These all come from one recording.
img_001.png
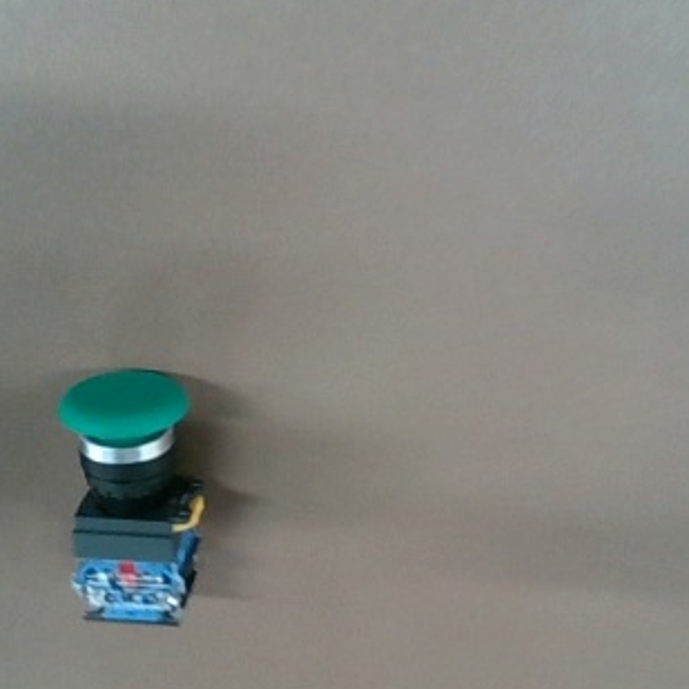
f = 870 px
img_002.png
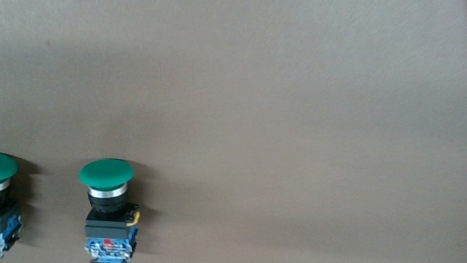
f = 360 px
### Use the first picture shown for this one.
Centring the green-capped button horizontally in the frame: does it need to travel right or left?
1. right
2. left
1.

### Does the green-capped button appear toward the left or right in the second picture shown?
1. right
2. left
2.

